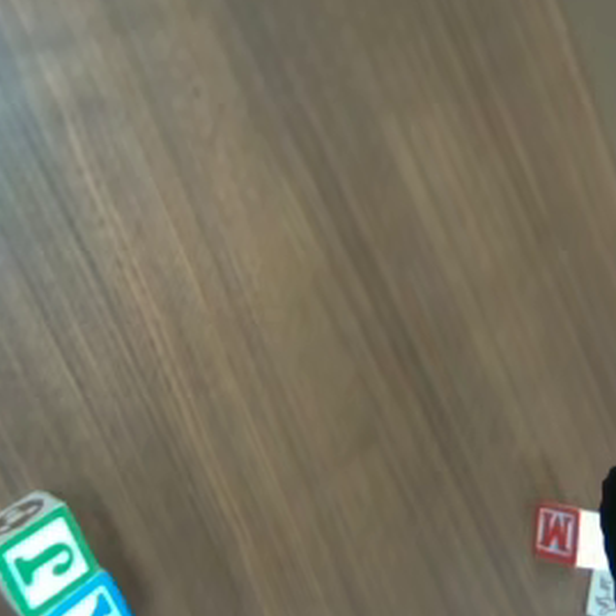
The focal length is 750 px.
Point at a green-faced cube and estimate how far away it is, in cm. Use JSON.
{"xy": [31, 545], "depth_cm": 25.7}
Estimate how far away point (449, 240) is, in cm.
42.9
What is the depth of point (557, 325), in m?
0.47
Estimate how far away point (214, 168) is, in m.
0.35
